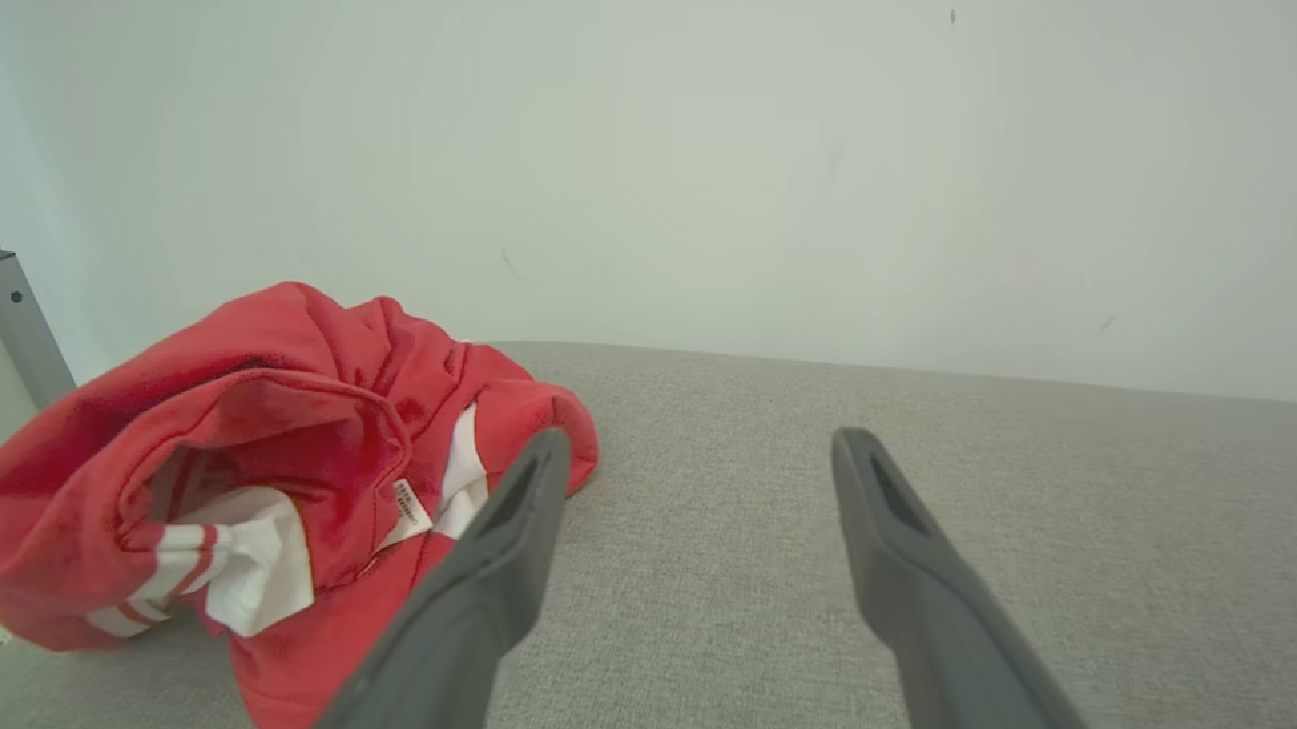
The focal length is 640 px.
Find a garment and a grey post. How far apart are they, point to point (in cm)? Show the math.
Garment: at (254, 483), depth ≈ 21.7 cm
Grey post: at (19, 322), depth ≈ 65.3 cm
Gap in the image plane ≈ 59.8 cm
Depth gap = 65.3 - 21.7 = 43.6 cm
Distance = √(gap in the image plane² + depth gap²) = √(59.8² + 43.6²) = 74.0 cm
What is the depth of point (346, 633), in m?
0.218
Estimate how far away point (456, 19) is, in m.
0.568
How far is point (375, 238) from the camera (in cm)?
67.0
